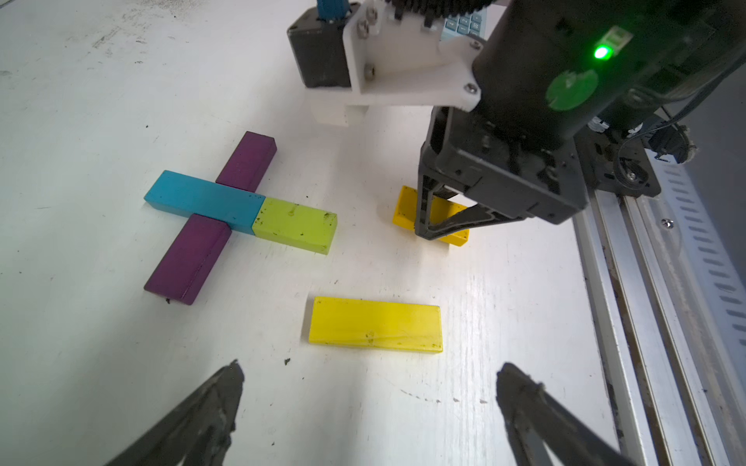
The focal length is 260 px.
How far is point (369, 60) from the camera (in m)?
0.129
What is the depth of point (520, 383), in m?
0.081
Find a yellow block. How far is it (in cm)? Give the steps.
Pixel: (348, 322)
Opposite edges: (311, 319), (441, 329)
Span in pixels = sqrt((441 - 311)^2 + (329 - 319)^2) = 130 px
Actual span: about 8.9 cm
Depth = focal length * actual span / span in pixels = 260 * 8.9 / 130 = 17.8 cm
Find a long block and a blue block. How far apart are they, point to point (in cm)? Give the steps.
Long block: pixel (291, 224), depth: about 20.7 cm
Blue block: pixel (180, 195), depth: about 21.1 cm
Offset across the image: about 9.4 cm
Depth offset = 21.1 - 20.7 = 0.4 cm
Straight-line distance = sqrt(offset across the image^2 + depth offset^2) = sqrt(9.4^2 + 0.4^2) = 9.4 cm
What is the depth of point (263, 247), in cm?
21.1
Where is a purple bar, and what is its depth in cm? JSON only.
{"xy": [182, 270], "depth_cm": 18.4}
